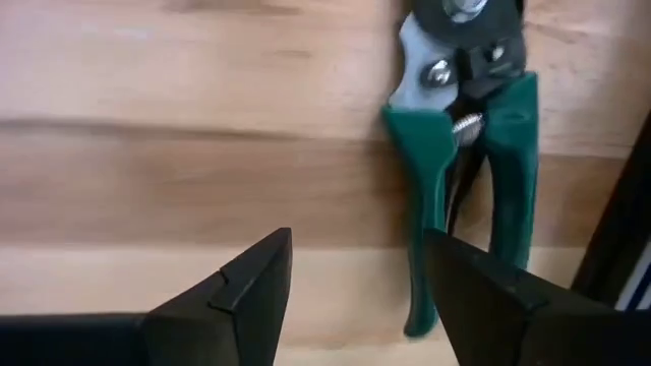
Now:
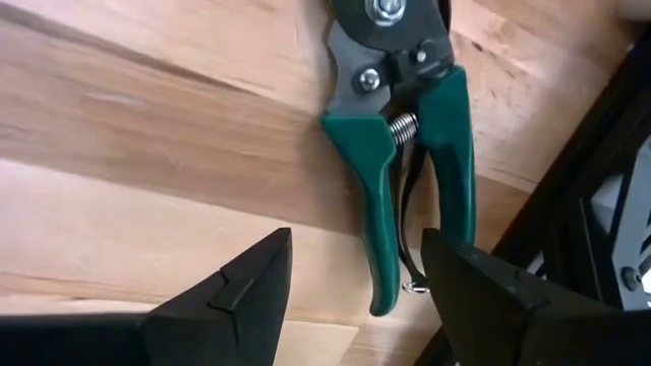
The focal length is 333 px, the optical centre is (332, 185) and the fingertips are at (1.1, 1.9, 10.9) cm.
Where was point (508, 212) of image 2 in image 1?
[604, 187]
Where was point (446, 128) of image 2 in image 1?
[512, 131]
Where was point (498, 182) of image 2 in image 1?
[583, 156]
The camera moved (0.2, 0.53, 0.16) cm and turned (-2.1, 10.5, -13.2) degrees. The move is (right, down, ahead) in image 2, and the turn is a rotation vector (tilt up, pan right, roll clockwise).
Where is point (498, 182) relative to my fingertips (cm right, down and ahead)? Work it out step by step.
Match in image 1: (583, 156)
Lens distortion: small
With the camera's turn undone = (583, 156) rotated by (2.1, -10.5, 13.2) degrees = (500, 193)
Parallax in y = 193 - 182 = 11 px
Pixels from centre = 193 - 185 = 8 px
Depth = (focal length × move down - pixels from centre × move ahead) / parallax = (333 × 0.53 - 8 × 0.16) / 11 = (176.49 - 1.28) / 11 = 175.21 / 11 = 15.9 cm
Right of the camera = (x - centre x) × depth / focal length = (498 - 332) × 15.9 / 333 = 7.9 cm
Down from the camera = (y - centre y) × depth / focal length = (182 - 185) × 15.9 / 333 = -0.1 cm
From the fingertips = (right, down, depth) - fingertips = (7.9, -0.1, 15.9) - (1.1, 1.9, 10.9) = (6.8, -2.0, 5.0) cm
If I closed now, would that point be between the fingertips? no
